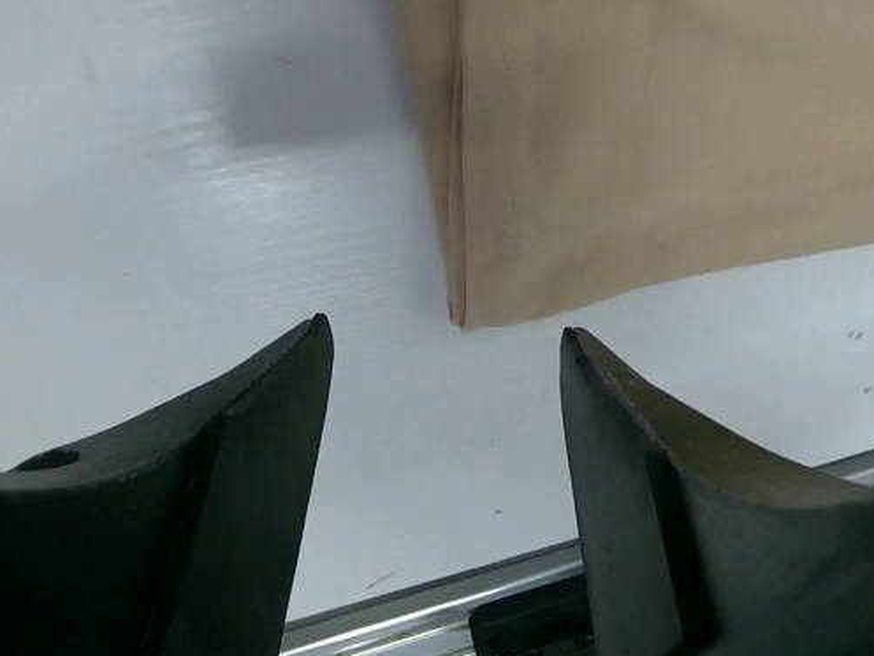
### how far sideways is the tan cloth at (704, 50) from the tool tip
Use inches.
3.2 inches to the right.

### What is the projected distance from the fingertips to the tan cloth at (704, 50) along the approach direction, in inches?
Approximately 4.6 inches.

